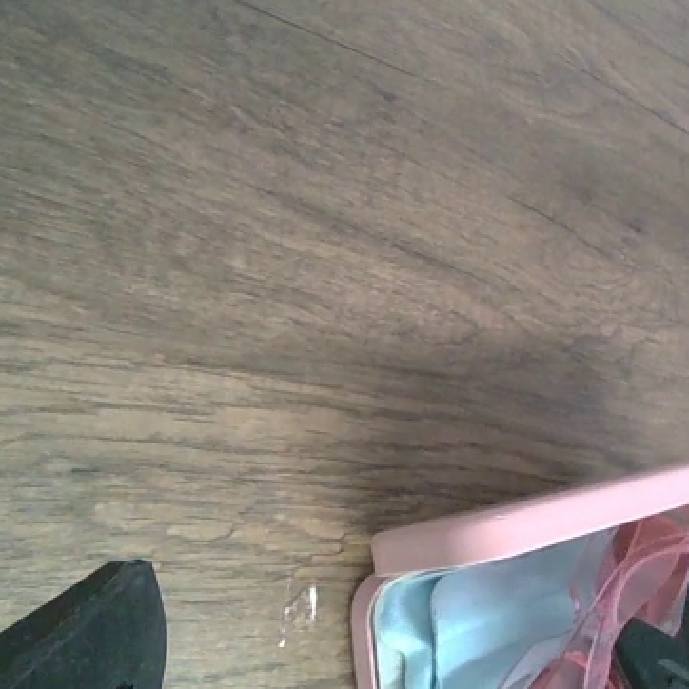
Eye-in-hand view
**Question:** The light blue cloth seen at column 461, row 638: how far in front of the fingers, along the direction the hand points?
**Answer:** 5.9 in

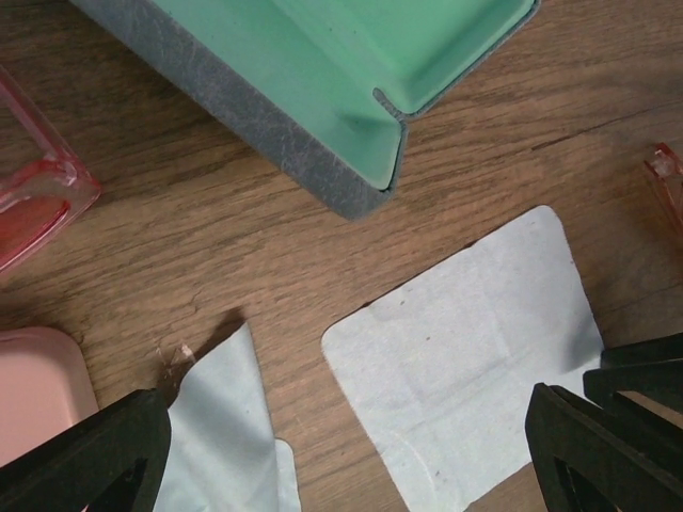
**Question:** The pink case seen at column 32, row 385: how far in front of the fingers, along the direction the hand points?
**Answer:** 1.4 in

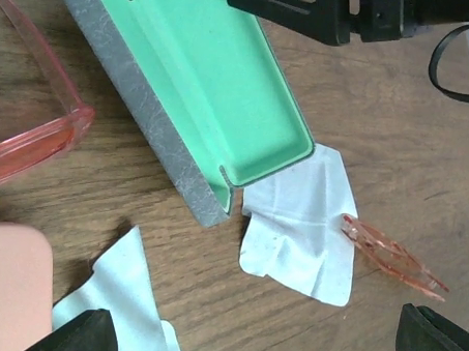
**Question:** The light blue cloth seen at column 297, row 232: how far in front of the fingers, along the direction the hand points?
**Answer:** 8.3 in

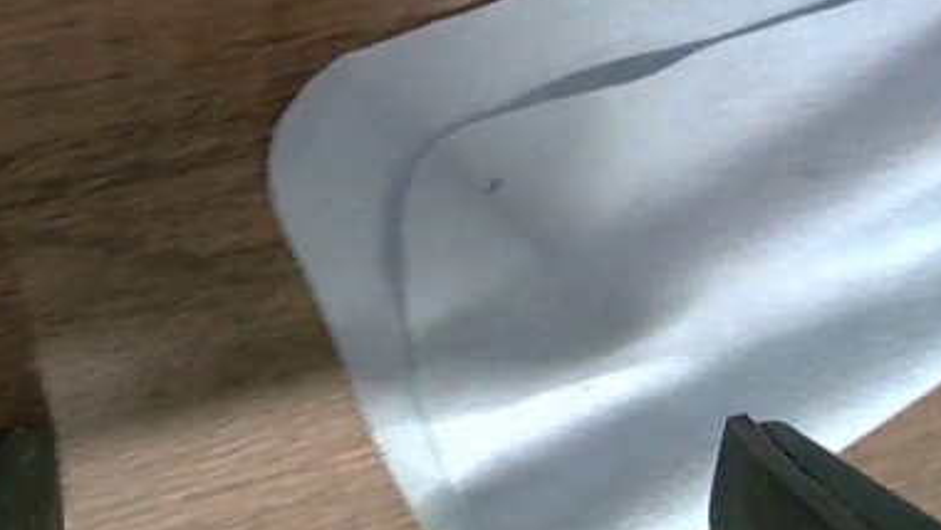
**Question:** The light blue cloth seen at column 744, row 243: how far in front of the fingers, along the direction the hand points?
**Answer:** 0.7 in

